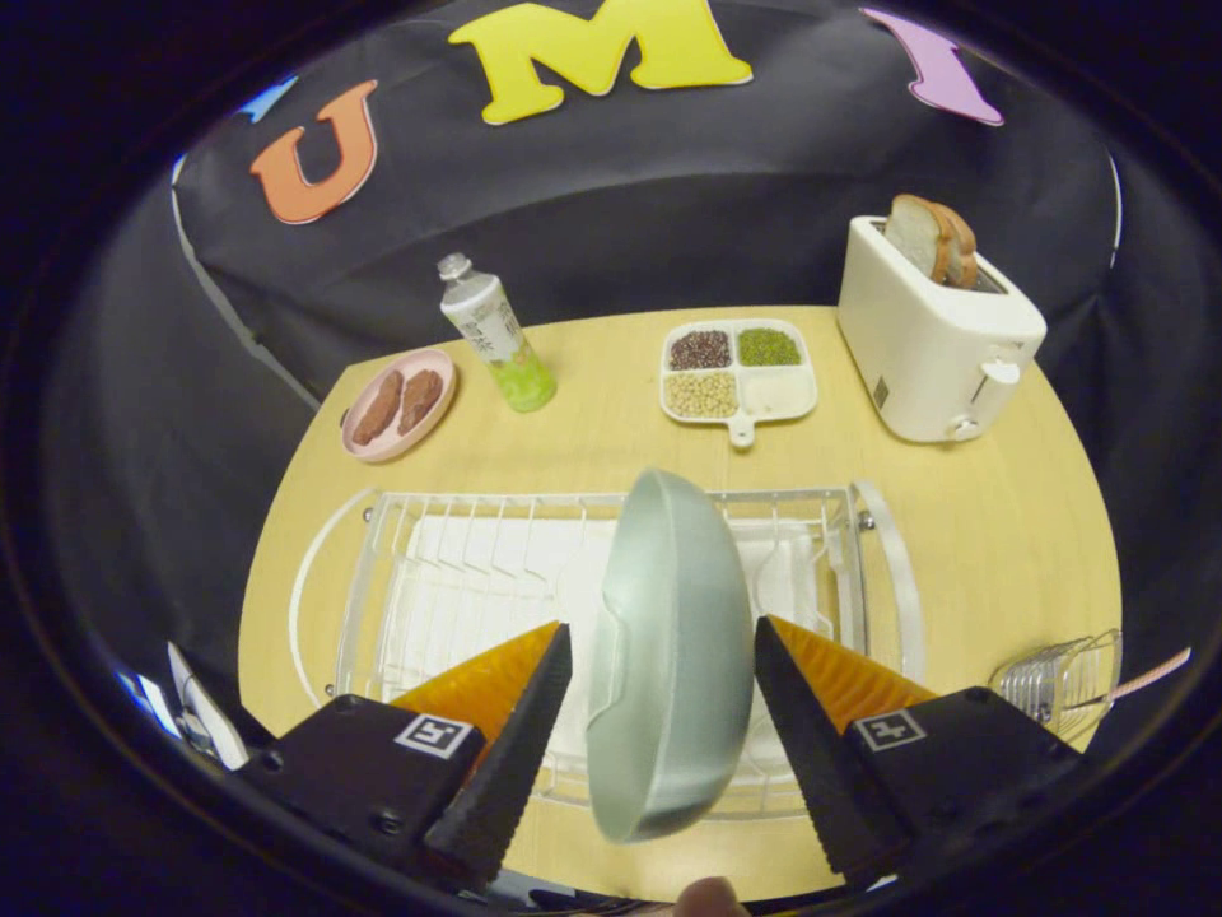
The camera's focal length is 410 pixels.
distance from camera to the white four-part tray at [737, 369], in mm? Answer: 442 mm
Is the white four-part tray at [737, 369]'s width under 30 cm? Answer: yes
